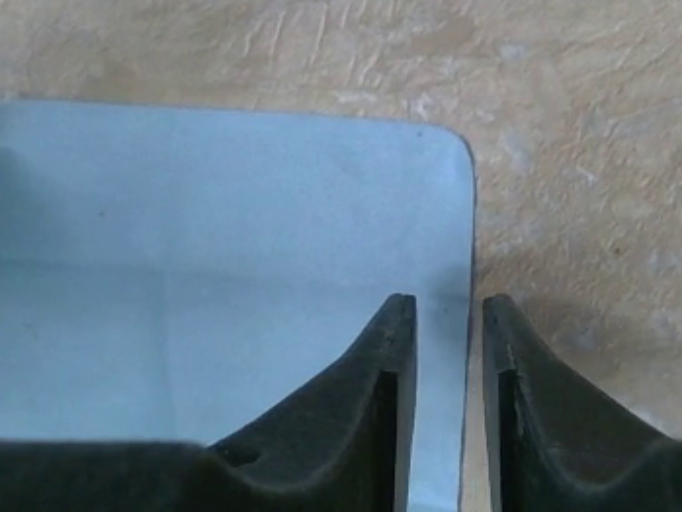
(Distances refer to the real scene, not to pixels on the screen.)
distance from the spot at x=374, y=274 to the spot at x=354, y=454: 0.090 m.
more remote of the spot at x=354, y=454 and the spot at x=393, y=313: The spot at x=393, y=313.
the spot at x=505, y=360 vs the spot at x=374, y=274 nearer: The spot at x=505, y=360.
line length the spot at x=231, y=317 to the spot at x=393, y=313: 0.057 m.
